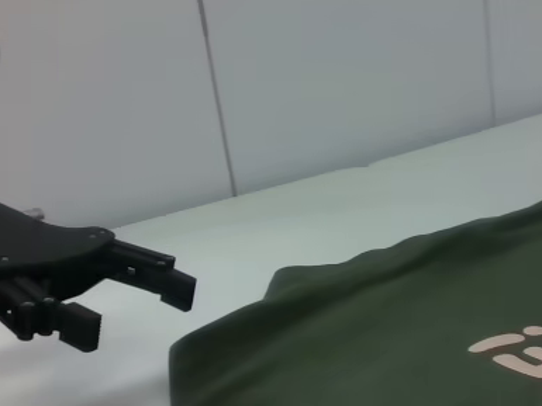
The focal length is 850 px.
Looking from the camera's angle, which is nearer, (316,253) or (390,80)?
(316,253)

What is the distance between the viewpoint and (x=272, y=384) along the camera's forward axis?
0.479 meters

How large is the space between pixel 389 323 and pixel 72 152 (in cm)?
48.0

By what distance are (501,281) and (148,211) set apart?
474 millimetres

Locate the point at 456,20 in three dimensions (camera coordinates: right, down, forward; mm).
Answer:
(234, -230, 1080)

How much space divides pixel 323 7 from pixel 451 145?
22.9 cm

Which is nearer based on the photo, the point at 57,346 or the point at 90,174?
the point at 57,346

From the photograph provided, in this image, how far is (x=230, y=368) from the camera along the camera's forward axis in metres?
0.506

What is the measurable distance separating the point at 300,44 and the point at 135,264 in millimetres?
566

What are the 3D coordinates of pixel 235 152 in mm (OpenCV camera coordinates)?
(-40, -58, 979)

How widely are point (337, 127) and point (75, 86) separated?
1.025ft

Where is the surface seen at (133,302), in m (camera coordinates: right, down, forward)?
(-0.107, 0.078, 0.666)

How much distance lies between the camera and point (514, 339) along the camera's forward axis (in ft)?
1.596

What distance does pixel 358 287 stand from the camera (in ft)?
1.950

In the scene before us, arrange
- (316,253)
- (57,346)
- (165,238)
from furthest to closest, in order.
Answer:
1. (165,238)
2. (316,253)
3. (57,346)

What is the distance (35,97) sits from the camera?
879mm

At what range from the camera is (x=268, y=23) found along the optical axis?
973mm

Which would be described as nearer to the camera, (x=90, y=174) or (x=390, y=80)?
(x=90, y=174)

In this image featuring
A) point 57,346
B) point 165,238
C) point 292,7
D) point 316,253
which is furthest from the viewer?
point 292,7

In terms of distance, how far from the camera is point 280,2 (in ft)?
3.199

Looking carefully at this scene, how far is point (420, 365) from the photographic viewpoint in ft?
1.548

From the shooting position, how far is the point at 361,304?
568 millimetres

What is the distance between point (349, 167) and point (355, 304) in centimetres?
49.1
